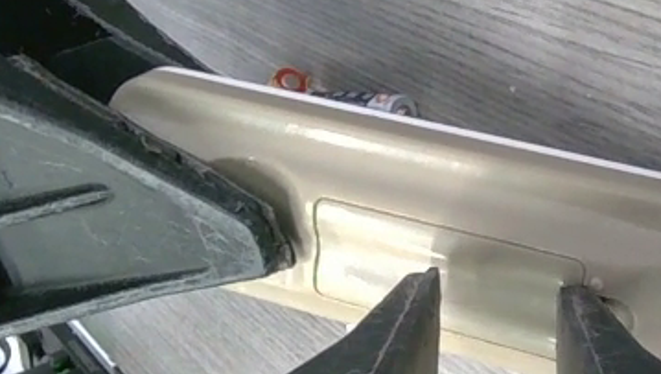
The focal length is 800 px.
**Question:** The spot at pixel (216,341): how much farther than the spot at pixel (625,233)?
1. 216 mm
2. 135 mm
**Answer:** 1

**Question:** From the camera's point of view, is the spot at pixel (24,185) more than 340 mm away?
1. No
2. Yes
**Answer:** 1

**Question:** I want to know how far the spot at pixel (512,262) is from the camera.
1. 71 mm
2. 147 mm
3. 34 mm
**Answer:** 2

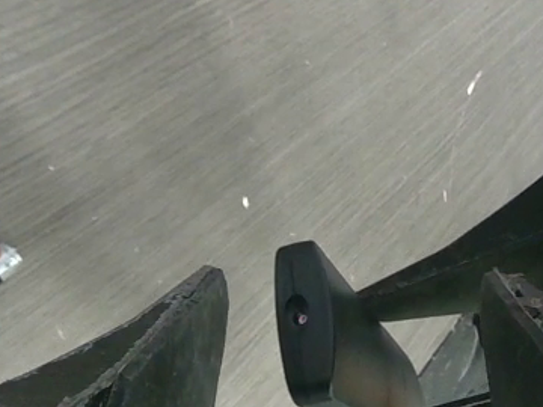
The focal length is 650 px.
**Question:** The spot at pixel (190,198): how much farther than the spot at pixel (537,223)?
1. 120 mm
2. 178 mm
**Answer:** 1

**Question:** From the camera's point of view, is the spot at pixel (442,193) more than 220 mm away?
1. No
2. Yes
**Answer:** 2

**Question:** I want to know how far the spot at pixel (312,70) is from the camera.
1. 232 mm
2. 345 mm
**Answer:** 2

